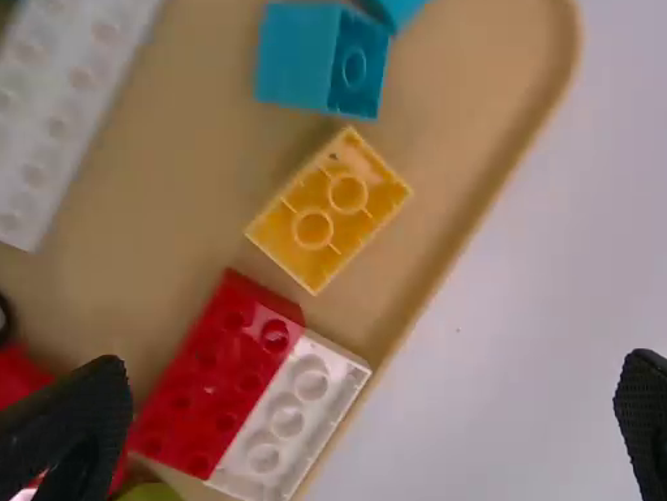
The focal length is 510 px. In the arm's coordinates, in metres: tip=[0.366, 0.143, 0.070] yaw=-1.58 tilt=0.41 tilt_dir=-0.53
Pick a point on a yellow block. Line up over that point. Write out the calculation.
Yellow block: at (345, 195)
Going straight down, the gripper lands at: (325, 276)
Gap right in the image: about 0.007 m
Gap up in the image: about 0.028 m
Image right, in the arm's axes = (cos(yaw), sin(yaw)) = (cos(-1.58), sin(-1.58)) = (-0.009, -1.000)
Image up, in the arm's axes = (-sin(yaw), cos(yaw)) = (1.000, -0.009)
Move = gap right * image right + gap up * image up = 0.007 * (-0.009, -1.000) + 0.028 * (1.000, -0.009) = (0.028, -0.007) m
New position = tip + move = (0.366, 0.143) + (0.028, -0.007) = (0.394, 0.136) m
Distance to move = sqrt(0.028^2 + (-0.007)^2) = 0.029 m
Lined up to begin with (within 0.02 m)? 0.029 >= 0.02, so no
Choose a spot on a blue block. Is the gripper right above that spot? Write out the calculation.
Blue block: at (323, 54)
Going straight down, the gripper lands at: (325, 276)
Gap right in the image: about -0.001 m
Gap up in the image: about 0.071 m
Image right, in the arm's axes = (cos(yaw), sin(yaw)) = (cos(-1.58), sin(-1.58)) = (-0.009, -1.000)
Image up, in the arm's axes = (-sin(yaw), cos(yaw)) = (1.000, -0.009)
Move = gap right * image right + gap up * image up = -0.001 * (-0.009, -1.000) + 0.071 * (1.000, -0.009) = (0.071, 0.000) m
New position = tip + move = (0.366, 0.143) + (0.071, 0.000) = (0.437, 0.143) m
Distance to move = sqrt(0.071^2 + 0.000^2) = 0.071 m
Lined up (within 0.02 m)? 0.071 >= 0.02, so no
